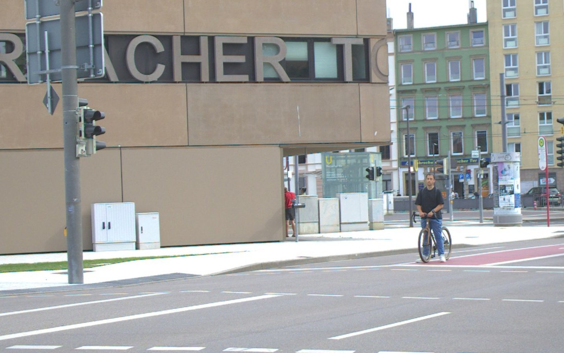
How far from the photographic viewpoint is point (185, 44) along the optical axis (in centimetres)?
3880

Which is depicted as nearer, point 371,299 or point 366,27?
point 371,299

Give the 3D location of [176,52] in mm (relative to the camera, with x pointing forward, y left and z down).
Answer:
(38850, 3017, -3515)

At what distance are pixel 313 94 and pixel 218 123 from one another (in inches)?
122

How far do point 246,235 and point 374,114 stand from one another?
5432 mm

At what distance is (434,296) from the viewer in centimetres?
1866

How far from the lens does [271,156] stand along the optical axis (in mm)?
39615

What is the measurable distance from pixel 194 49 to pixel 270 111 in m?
2.85

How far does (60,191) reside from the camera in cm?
3737

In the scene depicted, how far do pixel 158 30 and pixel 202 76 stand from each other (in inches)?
73.1

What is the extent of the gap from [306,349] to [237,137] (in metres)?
26.9

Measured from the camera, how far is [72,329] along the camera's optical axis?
1471cm

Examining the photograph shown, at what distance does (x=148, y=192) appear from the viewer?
126 ft

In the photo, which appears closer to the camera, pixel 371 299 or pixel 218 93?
pixel 371 299

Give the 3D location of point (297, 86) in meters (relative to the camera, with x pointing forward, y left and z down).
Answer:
(39.97, -0.46, -2.63)

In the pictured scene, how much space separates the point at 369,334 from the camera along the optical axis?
13.8 m

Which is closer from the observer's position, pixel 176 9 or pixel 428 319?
pixel 428 319

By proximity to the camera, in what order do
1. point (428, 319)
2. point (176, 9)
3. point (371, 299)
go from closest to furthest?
1. point (428, 319)
2. point (371, 299)
3. point (176, 9)

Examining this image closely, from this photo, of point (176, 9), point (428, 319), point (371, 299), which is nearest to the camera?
point (428, 319)

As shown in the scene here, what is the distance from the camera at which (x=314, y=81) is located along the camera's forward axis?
40359mm

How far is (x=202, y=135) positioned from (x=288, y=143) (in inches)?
105

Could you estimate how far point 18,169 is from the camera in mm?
36948

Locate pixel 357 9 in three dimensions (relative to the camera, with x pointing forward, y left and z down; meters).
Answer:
(40.73, -2.26, -4.98)
